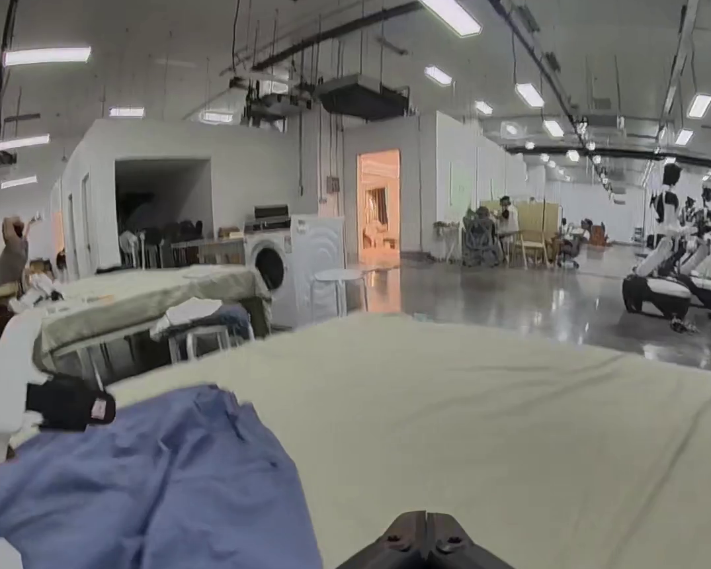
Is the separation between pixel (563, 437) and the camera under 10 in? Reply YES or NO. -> NO
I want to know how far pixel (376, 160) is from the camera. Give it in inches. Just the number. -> 317.8
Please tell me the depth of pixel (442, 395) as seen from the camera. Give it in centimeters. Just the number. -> 59.7
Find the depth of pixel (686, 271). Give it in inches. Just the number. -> 136.7
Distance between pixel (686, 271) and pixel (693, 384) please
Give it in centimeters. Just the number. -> 447.6
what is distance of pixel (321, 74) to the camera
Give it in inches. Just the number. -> 298.4
